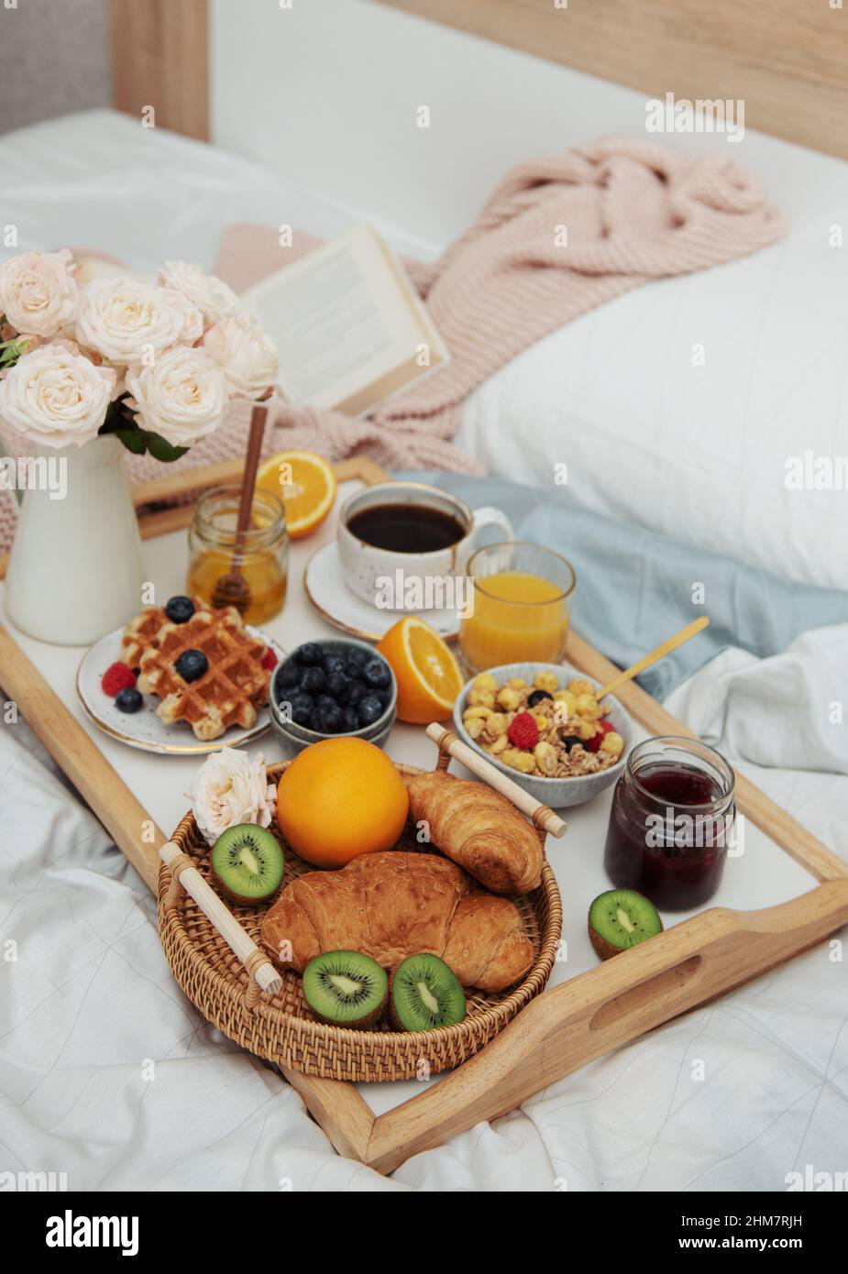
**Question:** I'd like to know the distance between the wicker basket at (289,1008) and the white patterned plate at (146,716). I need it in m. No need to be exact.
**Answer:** 0.3 meters

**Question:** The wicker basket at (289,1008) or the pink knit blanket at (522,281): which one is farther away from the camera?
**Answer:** the pink knit blanket

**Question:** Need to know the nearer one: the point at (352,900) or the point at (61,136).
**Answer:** the point at (352,900)

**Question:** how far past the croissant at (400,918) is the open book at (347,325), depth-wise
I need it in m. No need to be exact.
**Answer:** 0.7 meters

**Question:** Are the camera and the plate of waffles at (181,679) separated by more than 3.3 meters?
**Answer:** no

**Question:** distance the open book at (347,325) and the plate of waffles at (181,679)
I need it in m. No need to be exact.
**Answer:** 0.6 meters

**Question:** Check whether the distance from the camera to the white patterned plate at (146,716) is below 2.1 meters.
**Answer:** yes

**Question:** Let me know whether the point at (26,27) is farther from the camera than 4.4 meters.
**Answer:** no

